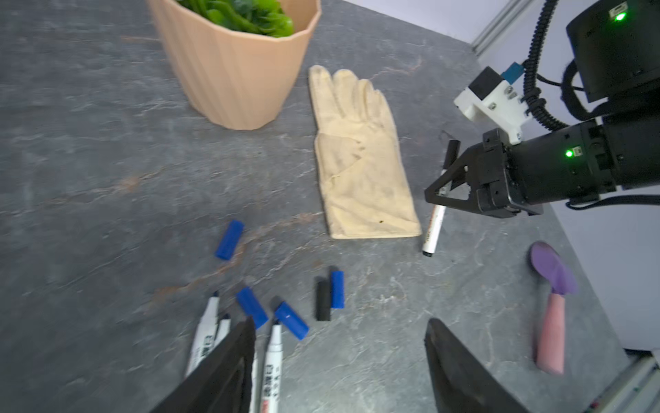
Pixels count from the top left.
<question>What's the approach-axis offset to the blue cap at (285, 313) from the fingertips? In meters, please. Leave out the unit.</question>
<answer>0.086</answer>
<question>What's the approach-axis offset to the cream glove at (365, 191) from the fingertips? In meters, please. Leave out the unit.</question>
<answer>0.213</answer>
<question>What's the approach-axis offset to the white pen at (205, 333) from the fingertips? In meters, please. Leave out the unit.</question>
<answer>0.060</answer>
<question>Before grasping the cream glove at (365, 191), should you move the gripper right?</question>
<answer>Yes.</answer>
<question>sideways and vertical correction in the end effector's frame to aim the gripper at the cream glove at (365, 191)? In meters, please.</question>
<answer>right by 0.044, then down by 0.034</answer>
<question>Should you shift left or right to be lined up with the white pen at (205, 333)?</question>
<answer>left</answer>
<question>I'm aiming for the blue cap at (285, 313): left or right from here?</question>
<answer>left</answer>
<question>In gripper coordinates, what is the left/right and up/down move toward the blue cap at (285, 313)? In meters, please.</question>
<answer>left by 0.043, then down by 0.090</answer>
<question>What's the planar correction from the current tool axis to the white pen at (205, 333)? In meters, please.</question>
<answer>left by 0.101, then down by 0.080</answer>
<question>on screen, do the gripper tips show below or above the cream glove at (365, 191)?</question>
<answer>Below.</answer>
